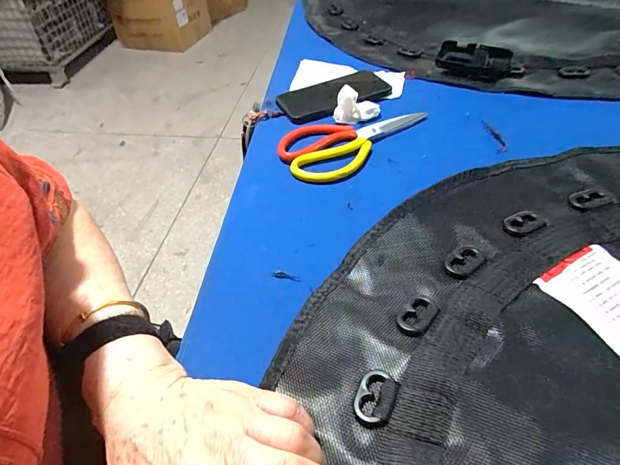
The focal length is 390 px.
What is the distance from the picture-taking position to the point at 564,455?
25.5cm

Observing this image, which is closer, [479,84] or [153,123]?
[479,84]

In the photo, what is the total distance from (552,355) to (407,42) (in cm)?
60.5

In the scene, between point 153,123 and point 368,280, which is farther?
point 153,123

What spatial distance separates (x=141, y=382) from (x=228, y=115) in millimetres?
1936

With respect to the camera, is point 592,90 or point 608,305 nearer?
point 608,305

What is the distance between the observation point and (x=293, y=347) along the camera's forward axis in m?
0.307

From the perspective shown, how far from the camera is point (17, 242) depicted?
20.7 cm

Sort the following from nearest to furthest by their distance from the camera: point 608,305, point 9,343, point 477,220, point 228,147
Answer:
1. point 9,343
2. point 608,305
3. point 477,220
4. point 228,147

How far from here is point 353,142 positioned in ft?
1.625

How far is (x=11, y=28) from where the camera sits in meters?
2.077

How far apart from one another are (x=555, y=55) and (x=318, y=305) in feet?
2.128

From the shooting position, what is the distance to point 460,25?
0.794 metres

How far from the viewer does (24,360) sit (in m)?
0.191

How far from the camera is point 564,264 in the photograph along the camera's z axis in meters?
0.358

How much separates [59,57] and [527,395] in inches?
111.90

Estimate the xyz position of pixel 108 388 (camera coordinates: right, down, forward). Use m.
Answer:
(-0.135, 0.104, 0.250)

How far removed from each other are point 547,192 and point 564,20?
585 mm

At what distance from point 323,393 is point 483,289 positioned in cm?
16.6

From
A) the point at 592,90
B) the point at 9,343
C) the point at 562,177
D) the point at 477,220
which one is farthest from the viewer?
the point at 592,90

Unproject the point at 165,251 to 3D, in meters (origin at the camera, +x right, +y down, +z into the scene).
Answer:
(-0.517, 0.066, 1.344)

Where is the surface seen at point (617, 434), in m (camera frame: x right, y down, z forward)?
(0.202, 0.133, 0.266)

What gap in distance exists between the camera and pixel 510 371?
292 millimetres
